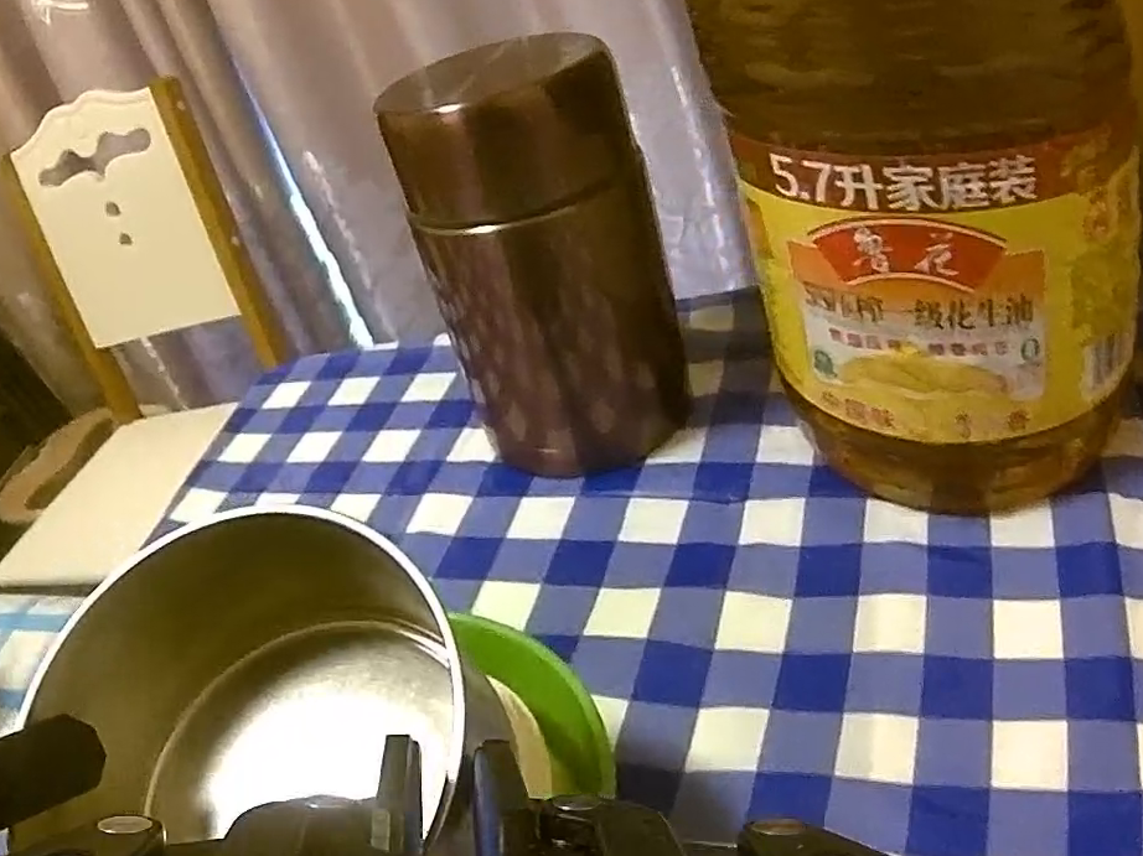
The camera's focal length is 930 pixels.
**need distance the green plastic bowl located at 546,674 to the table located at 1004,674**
My estimate is 168 millimeters.

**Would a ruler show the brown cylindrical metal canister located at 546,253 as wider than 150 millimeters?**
no

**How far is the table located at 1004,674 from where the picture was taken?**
The camera is 280 millimeters from the table located at 1004,674.

